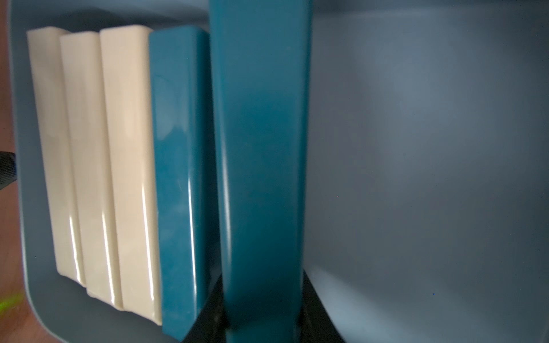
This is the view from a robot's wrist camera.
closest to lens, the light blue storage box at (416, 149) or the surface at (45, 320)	the light blue storage box at (416, 149)
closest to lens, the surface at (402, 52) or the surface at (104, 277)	the surface at (402, 52)
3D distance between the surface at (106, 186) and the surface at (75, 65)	2.3 inches
